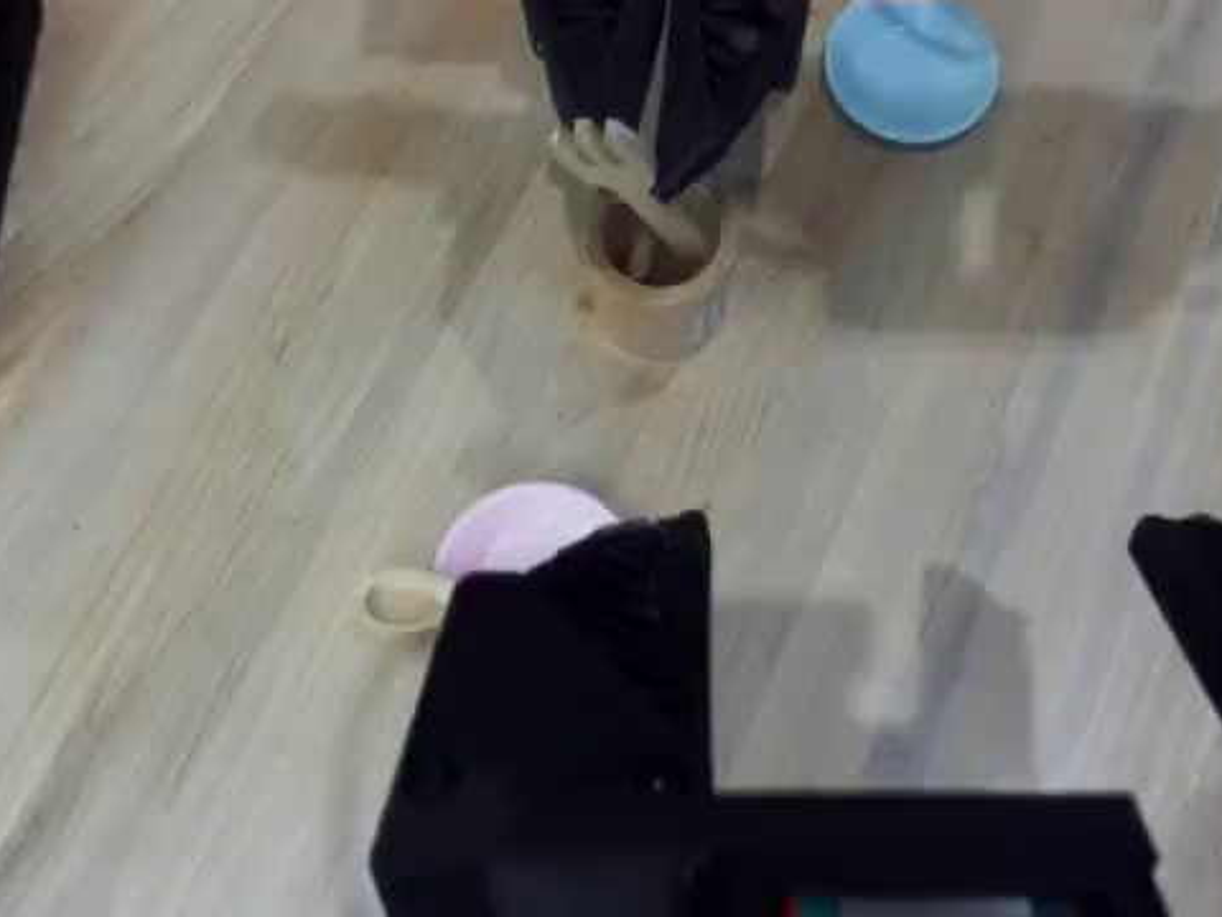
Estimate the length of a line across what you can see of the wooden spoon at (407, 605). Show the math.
Actual size: about 2.4 cm
Edge pixels: (407, 569), (407, 632)
Size in the image = 632 - 569 = 63 px
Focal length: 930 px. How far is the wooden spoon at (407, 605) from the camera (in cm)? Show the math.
Distance from the camera = focal length * actual size / size in the image = 930 * 2.4 / 63 = 35.4 cm
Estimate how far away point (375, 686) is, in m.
0.352
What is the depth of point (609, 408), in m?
0.382
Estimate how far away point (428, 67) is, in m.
0.413
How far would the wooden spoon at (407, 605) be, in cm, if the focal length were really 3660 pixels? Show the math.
Distance from the camera = focal length * actual size / size in the image = 3660 * 2.4 / 63 = 139.4 cm
